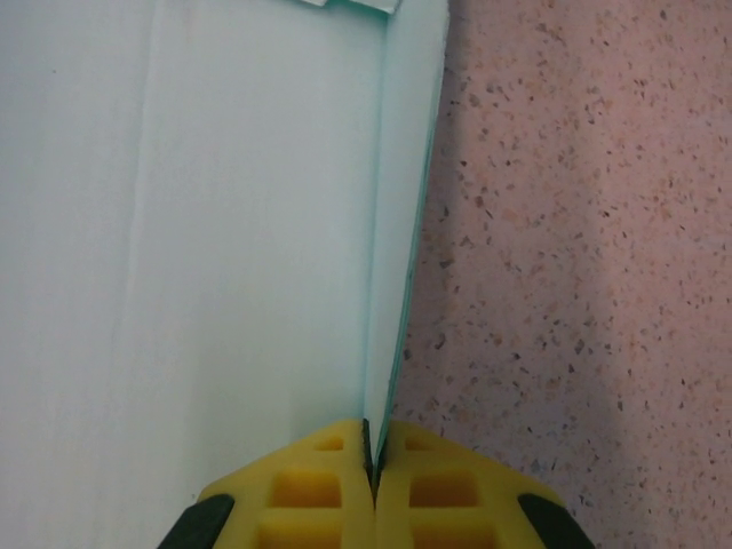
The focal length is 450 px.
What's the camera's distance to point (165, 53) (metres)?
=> Depth: 0.10 m.
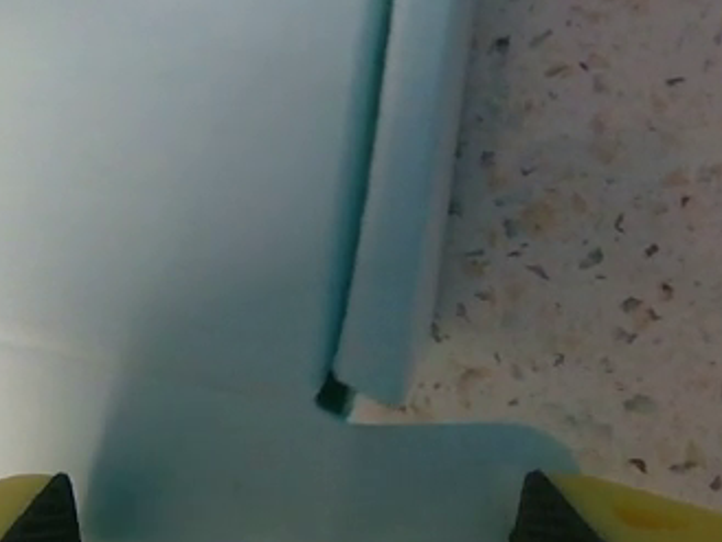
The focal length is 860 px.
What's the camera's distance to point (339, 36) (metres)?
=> Depth: 0.09 m.
